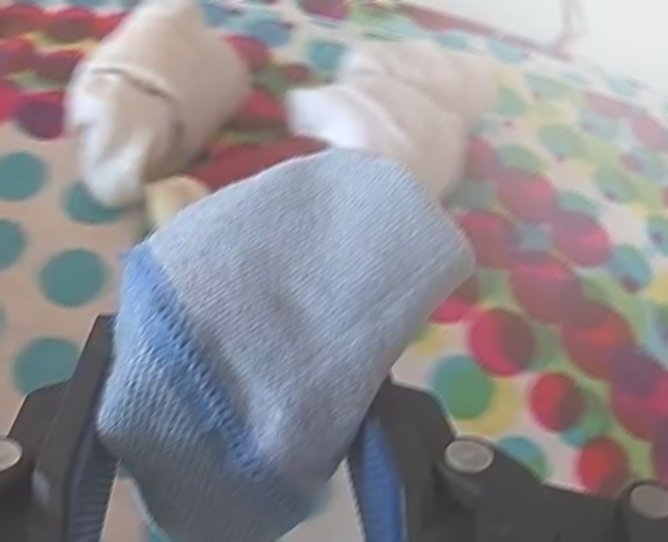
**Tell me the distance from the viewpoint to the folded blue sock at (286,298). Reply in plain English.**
The depth is 3.4 inches.

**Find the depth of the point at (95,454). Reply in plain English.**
It's roughly 3.2 inches from the lens.

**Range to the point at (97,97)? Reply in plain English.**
I'd estimate 7.6 inches.

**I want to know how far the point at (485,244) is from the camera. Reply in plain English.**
Maybe 9.5 inches.

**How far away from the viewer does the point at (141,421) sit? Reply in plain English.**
Approximately 3.2 inches.

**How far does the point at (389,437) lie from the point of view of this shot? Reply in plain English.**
Maybe 3.4 inches.

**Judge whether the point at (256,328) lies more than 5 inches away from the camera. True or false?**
false

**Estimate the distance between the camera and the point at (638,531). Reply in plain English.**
Roughly 2.7 inches from the viewpoint.

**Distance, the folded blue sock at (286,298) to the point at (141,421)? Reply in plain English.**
They're about 1.0 inches apart.

